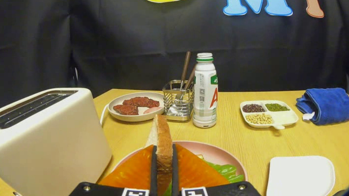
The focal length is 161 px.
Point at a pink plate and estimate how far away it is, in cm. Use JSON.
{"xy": [225, 155], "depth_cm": 23.8}
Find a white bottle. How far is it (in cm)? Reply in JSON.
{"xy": [205, 91], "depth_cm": 35.9}
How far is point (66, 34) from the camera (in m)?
0.796
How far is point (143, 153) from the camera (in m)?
0.118
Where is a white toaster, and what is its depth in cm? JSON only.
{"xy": [43, 140], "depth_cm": 12.1}
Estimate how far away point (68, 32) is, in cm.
81.1
